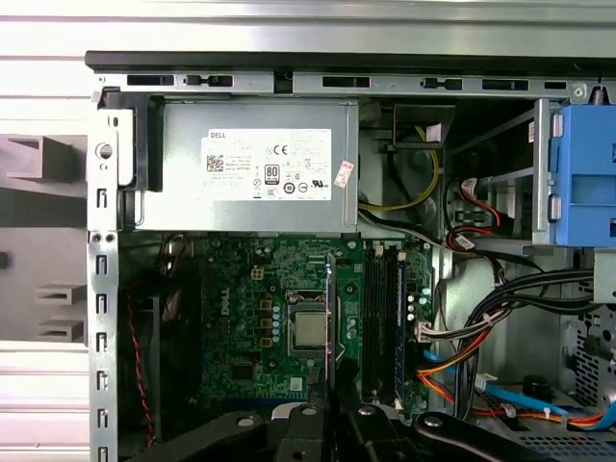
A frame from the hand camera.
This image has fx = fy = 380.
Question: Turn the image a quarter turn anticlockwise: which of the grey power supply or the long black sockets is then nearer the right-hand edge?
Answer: the long black sockets

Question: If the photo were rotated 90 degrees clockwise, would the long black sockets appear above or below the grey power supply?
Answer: below

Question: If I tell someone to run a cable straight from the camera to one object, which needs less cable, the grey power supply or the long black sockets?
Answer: the grey power supply

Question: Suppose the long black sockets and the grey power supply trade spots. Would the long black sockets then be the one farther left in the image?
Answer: yes

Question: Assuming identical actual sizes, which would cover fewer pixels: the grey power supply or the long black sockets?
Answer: the long black sockets

